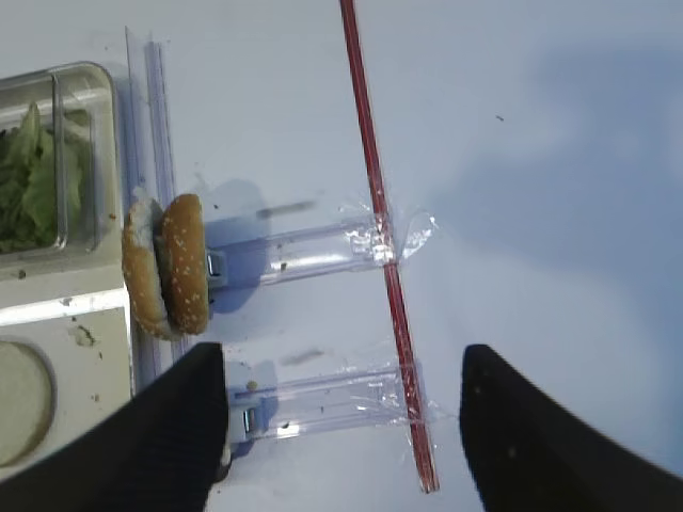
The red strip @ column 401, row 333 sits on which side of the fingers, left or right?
right
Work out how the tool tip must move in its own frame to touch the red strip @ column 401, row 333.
0.043 m right / 0.126 m down / 0.225 m forward
